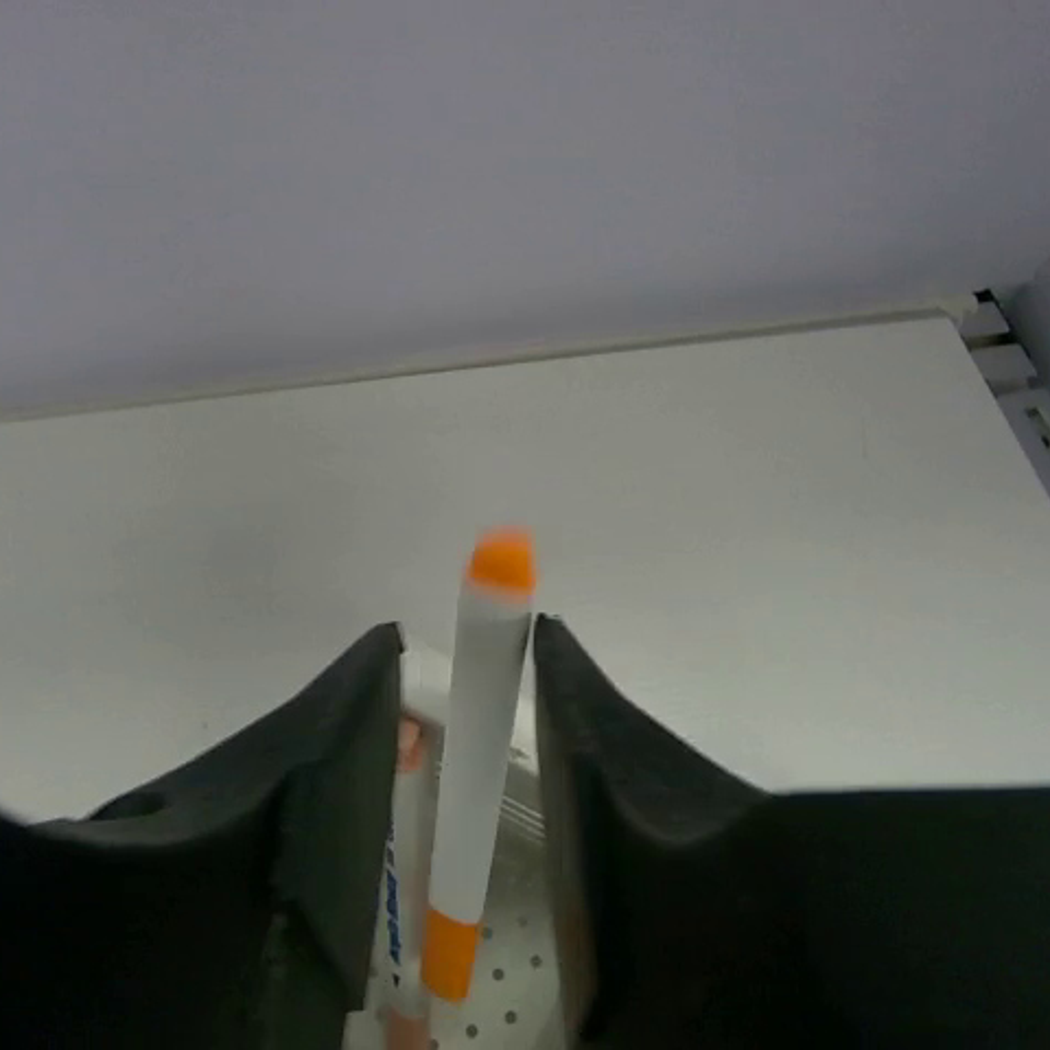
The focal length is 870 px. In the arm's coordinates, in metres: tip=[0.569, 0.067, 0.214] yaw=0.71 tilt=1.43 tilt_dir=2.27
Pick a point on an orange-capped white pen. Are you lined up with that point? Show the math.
Orange-capped white pen: pixel (488, 744)
Going straight down, the gripper lands at: (462, 678)
Gap right in the picture ≈ 0.005 m
Gap up in the picture ≈ -0.010 m
Picture right, in the arm's axes = (cos(yaw), sin(yaw)) = (cos(0.71), sin(0.71)) = (0.758, 0.652)
Picture up, in the arm's axes = (-sin(yaw), cos(yaw)) = (-0.652, 0.758)
Move = gap right × picture right + gap up × picture up = 0.005 × (0.758, 0.652) + (-0.010) × (-0.652, 0.758) = (0.010, -0.004) m
Target = tip + move = (0.569, 0.067) + (0.010, -0.004) = (0.579, 0.063) m
Length of the move = √(0.010² + (-0.004)²) = 0.011 m
Lined up (within 0.02 m)? 0.011 < 0.02, so yes
